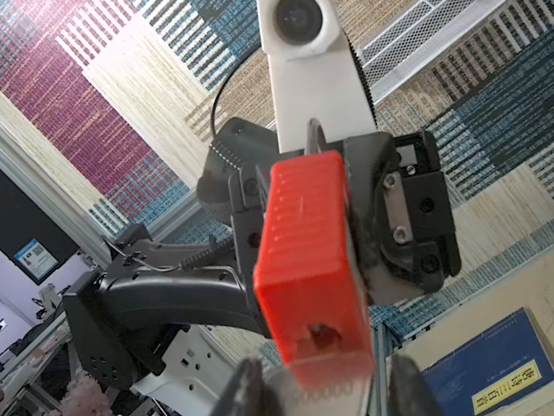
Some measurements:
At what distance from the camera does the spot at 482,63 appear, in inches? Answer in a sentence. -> From where the picture was taken, the spot at 482,63 is about 24.1 inches away.
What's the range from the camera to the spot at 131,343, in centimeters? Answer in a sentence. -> Relative to the camera, the spot at 131,343 sits at a depth of 47.0 centimeters.
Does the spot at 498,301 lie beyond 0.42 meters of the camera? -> Yes
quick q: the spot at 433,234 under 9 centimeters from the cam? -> No
